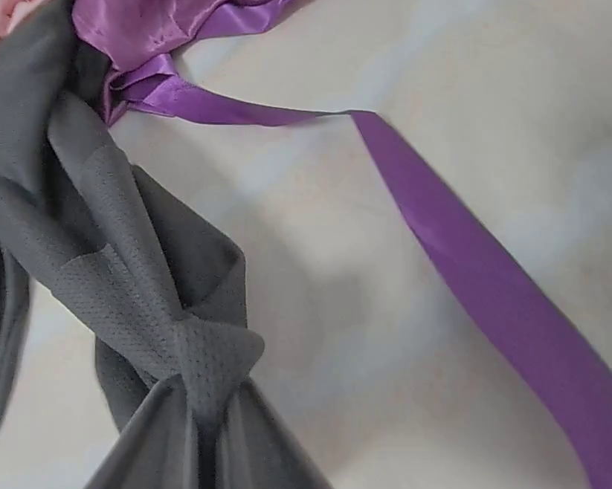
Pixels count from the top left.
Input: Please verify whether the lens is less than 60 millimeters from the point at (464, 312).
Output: No.
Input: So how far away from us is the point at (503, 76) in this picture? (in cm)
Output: 11.5 centimeters.
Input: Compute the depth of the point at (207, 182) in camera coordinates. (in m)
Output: 0.156 meters.
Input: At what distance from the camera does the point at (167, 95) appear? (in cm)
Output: 17.1 centimeters.
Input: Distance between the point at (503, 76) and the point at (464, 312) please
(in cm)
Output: 7.3 centimeters.
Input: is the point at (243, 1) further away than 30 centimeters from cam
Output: No.
